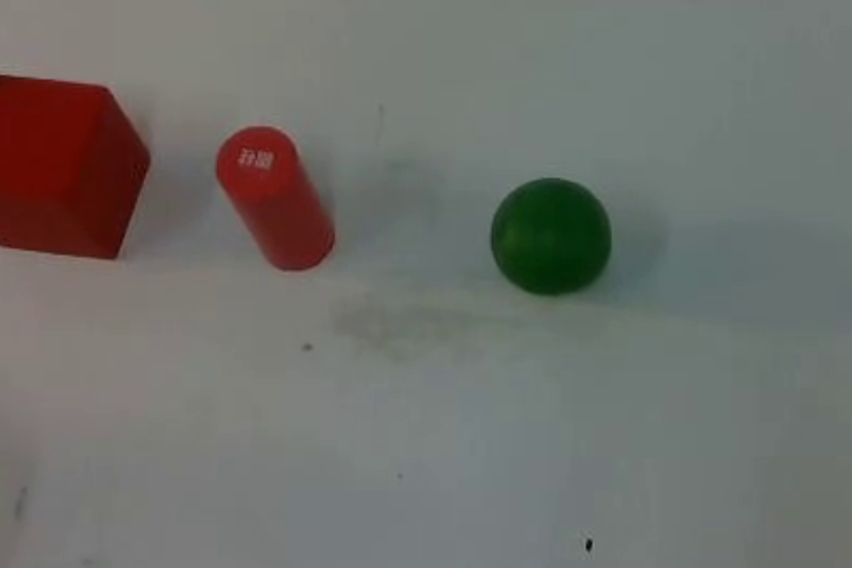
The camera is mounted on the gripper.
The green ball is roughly 1.7 inches across.
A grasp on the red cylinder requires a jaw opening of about 1.0 inches.
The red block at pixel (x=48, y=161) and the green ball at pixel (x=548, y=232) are 7.1 inches apart.
